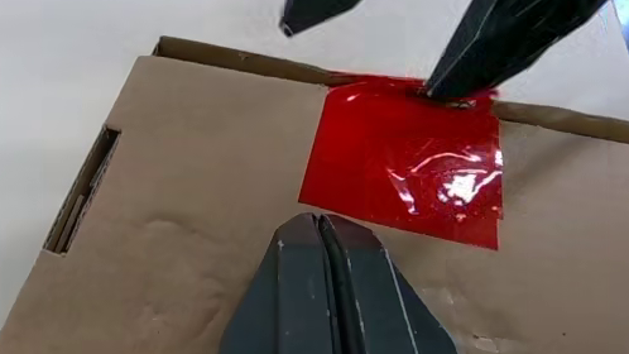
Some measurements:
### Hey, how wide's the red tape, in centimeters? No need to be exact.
4

